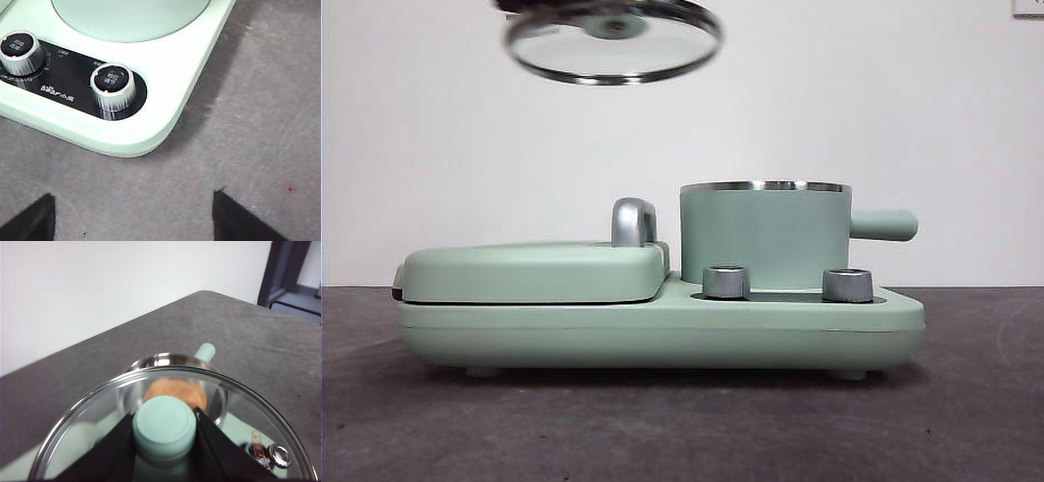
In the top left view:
Find the distance between the spot at <155, 209> and the camera. Use a full sentence. The spot at <155, 209> is at a depth of 0.343 m.
Estimate depth: the spot at <276, 68>. Use a full sentence. The distance between the lens and the spot at <276, 68> is 0.416 m.
From the camera, how far is the spot at <133, 238>? Use a full sentence. The spot at <133, 238> is at a depth of 0.332 m.
The spot at <281, 78> vs the spot at <147, 209>: how much deeper into the scene is the first? Use a full sentence. The spot at <281, 78> is more remote from the camera than the spot at <147, 209> by 0.067 m.
